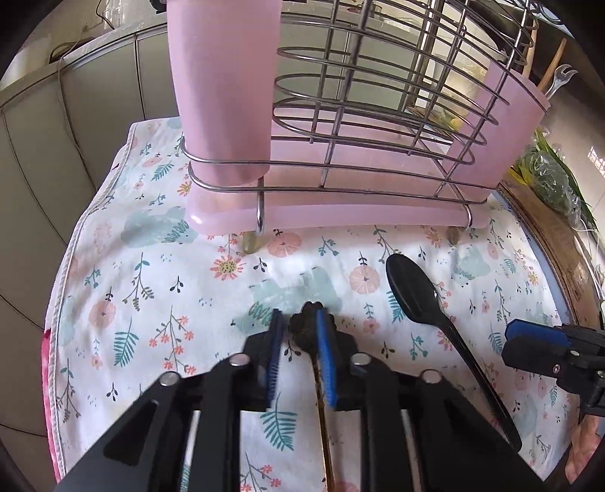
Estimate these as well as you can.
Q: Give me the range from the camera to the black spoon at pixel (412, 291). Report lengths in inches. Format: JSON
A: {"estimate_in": 5.3}
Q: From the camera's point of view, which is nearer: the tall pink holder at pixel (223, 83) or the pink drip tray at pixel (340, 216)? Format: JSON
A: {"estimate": "tall pink holder"}
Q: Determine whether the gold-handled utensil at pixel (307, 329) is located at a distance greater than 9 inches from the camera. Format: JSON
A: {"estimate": false}
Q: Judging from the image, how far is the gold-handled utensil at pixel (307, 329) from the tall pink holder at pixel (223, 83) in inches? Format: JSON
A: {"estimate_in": 5.2}
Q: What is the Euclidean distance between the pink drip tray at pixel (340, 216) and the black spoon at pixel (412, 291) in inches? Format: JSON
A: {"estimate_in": 2.7}
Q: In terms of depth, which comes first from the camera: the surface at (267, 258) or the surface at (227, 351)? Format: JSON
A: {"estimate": "surface at (227, 351)"}
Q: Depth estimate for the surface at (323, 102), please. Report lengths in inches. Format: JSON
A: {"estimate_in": 3.7}
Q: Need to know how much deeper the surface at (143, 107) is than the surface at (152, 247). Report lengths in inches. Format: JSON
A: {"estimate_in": 17.9}
